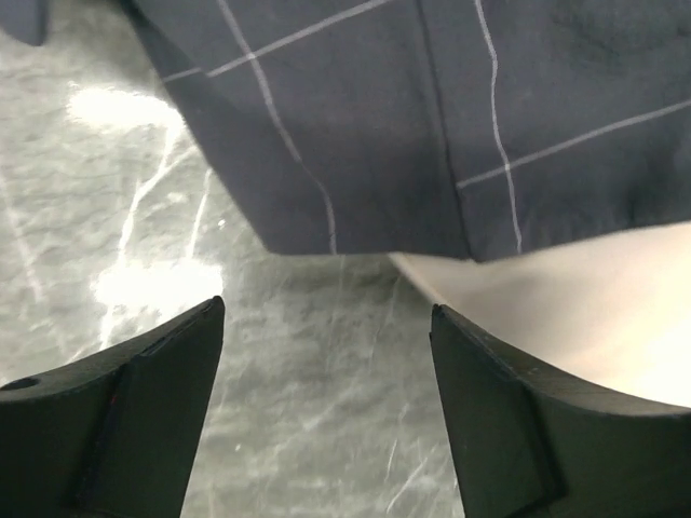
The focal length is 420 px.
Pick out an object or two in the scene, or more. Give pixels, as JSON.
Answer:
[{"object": "pillow", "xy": [583, 292]}]

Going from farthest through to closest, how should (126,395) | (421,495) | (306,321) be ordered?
(421,495) > (306,321) > (126,395)

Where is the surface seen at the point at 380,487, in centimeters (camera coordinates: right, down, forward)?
(2.1, 13.2, 24.6)

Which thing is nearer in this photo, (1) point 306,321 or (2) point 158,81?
(2) point 158,81

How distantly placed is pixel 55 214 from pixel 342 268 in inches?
5.37

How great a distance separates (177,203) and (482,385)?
16.0 centimetres

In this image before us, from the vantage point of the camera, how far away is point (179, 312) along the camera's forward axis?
8.24 inches

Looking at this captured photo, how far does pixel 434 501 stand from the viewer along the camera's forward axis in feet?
0.829

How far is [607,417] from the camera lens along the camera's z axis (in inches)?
2.00

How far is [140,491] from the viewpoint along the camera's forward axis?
9.1 cm

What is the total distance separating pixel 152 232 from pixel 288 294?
0.071 meters

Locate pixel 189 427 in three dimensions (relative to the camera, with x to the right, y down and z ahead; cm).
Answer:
(-4.4, 4.7, 11.8)

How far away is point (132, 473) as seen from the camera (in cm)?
8.7

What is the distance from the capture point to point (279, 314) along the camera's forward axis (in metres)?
0.216

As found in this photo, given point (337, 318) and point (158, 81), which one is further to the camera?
point (337, 318)

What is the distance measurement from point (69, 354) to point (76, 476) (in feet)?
0.543

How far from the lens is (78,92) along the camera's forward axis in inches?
7.20

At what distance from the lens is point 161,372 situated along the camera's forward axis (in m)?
0.100
